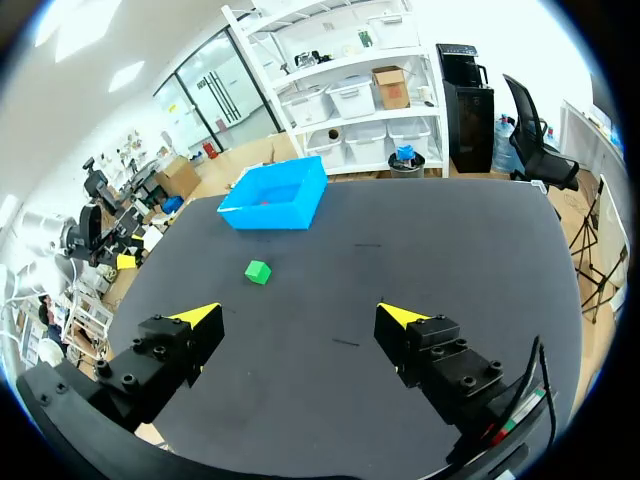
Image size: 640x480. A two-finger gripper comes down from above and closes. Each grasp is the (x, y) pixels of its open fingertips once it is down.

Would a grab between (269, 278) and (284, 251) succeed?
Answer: No

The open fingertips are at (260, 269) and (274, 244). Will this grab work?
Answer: No

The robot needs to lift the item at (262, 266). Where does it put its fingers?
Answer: [[251, 293], [267, 257]]

